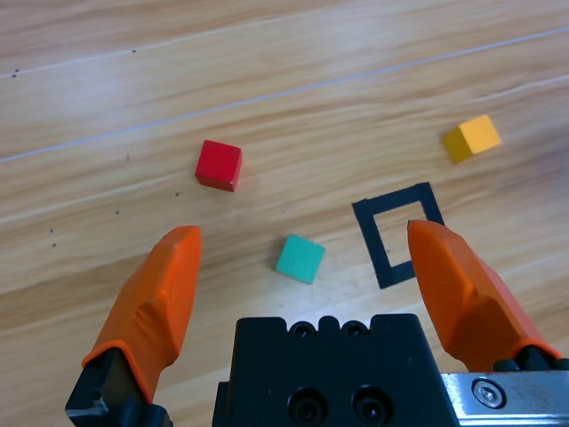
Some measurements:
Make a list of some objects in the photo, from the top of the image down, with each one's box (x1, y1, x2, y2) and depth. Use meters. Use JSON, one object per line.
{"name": "yellow cube", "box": [444, 116, 501, 164], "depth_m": 0.398}
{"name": "red cube", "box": [196, 140, 242, 191], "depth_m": 0.362}
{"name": "black square frame", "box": [352, 182, 444, 289], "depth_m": 0.411}
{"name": "green cube", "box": [276, 234, 325, 284], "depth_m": 0.353}

